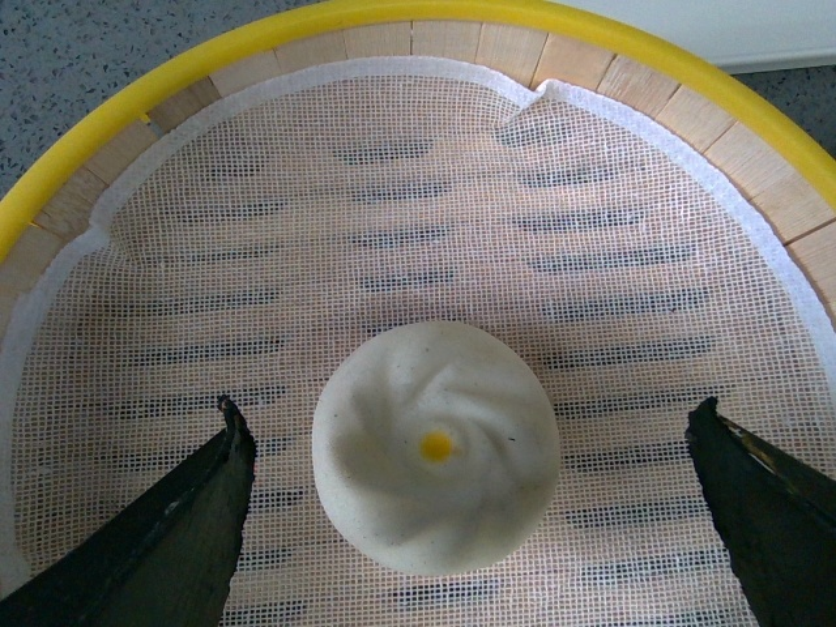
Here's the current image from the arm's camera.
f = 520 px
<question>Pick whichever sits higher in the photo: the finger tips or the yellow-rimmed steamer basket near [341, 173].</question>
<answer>the yellow-rimmed steamer basket near [341, 173]</answer>
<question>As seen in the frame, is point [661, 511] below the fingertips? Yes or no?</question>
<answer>yes</answer>
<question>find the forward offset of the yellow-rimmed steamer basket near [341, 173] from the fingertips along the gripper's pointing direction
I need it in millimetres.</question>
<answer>73</answer>
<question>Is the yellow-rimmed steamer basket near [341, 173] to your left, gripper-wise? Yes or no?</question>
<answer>yes</answer>
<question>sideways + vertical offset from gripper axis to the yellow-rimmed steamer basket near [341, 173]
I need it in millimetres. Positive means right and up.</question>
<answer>(-30, 32)</answer>
